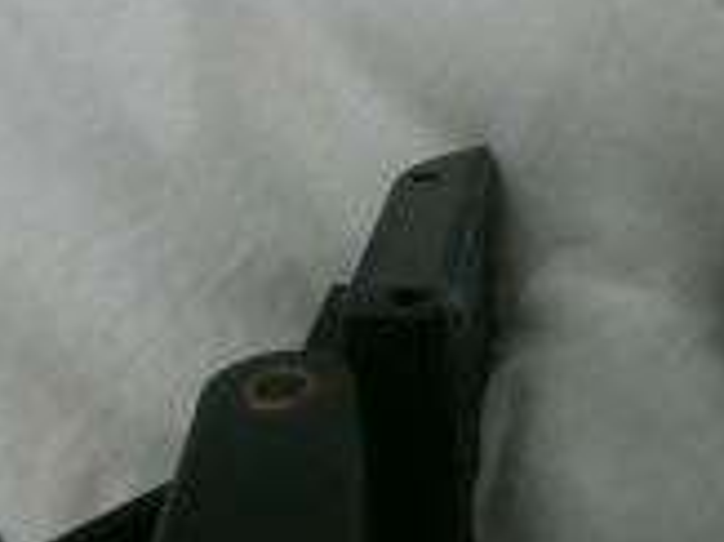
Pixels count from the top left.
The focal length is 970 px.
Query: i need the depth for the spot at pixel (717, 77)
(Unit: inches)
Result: Maybe 5.0 in.
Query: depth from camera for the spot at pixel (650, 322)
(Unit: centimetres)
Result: Somewhere near 12.5 cm.
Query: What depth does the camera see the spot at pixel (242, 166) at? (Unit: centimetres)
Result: 14.4 cm from the camera.
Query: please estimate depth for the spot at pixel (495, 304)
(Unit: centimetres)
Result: The depth is 13.3 cm.
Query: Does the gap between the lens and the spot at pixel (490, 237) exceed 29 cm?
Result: no
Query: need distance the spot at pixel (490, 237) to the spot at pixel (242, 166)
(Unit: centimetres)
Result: 4.0 cm
